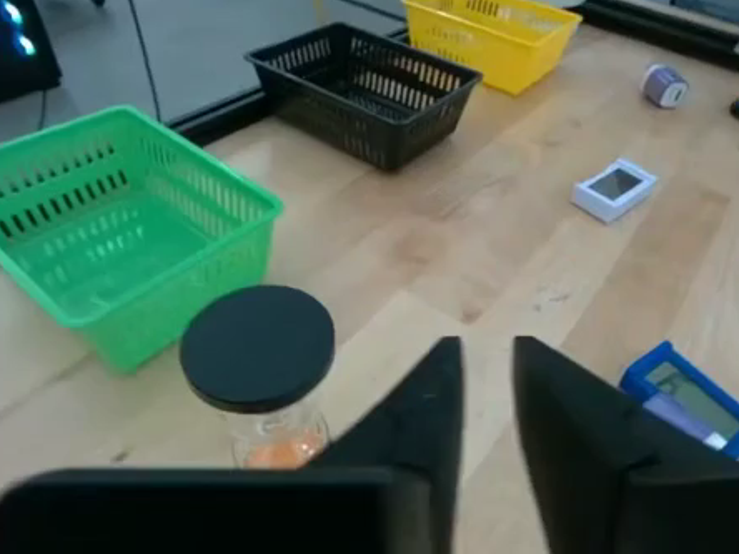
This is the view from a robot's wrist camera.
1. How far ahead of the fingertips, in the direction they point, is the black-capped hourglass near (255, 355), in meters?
0.045 m
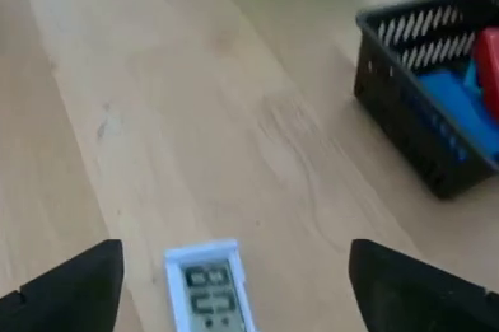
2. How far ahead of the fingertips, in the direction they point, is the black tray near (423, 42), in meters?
0.170 m
